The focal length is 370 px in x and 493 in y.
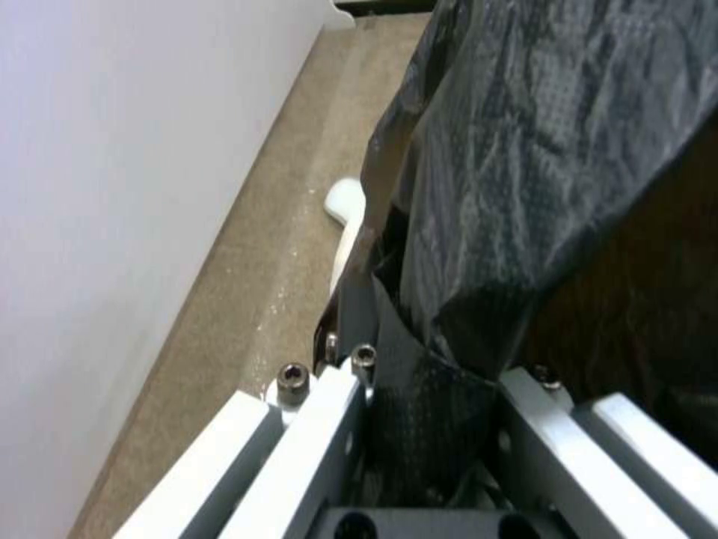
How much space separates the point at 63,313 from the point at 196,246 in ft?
0.863

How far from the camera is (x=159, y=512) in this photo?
0.201 ft

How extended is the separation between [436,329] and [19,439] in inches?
19.39

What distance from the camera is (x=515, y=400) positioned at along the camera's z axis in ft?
0.265

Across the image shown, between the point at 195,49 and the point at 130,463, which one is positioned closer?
the point at 130,463

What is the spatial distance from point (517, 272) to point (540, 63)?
0.030 meters

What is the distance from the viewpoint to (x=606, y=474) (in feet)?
0.209

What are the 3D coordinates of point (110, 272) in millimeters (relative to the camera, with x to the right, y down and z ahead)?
(-333, 3, 485)

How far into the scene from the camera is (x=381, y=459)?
9.0cm

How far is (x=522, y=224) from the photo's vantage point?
0.067 meters

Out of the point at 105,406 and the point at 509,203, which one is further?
the point at 105,406

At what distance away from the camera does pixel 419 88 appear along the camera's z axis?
0.394ft

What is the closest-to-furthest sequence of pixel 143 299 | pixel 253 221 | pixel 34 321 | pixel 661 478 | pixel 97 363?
1. pixel 661 478
2. pixel 34 321
3. pixel 97 363
4. pixel 143 299
5. pixel 253 221

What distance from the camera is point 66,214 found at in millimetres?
424

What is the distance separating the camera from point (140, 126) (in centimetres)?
53.6

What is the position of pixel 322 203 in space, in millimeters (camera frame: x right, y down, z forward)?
(-78, -109, 805)

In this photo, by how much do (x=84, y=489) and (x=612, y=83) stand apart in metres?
0.593

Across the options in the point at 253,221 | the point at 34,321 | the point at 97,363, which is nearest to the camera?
the point at 34,321

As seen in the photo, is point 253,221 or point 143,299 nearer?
point 143,299

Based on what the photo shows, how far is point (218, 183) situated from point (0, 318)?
42.3cm

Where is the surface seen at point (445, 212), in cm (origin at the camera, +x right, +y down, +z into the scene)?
(1.8, -0.9, 7.6)

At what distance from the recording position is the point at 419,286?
8.2 cm

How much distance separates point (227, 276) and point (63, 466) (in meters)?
0.330
